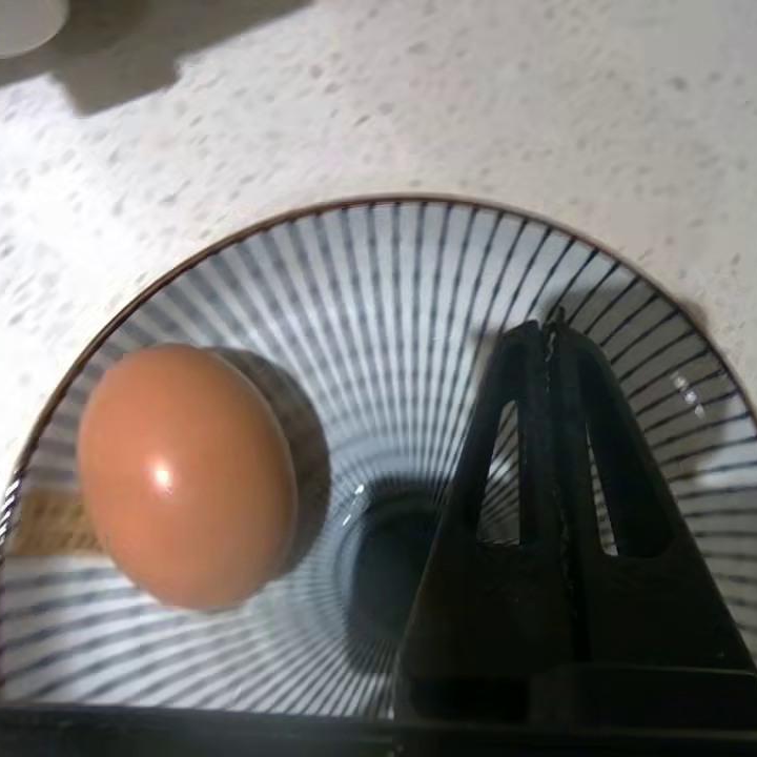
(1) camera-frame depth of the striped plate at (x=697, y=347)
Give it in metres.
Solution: 0.175 m.
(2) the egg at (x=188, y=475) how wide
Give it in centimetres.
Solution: 4.3 cm.
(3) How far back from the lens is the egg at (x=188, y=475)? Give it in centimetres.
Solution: 13.4 cm.
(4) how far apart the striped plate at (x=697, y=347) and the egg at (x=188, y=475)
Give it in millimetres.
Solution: 124 mm.
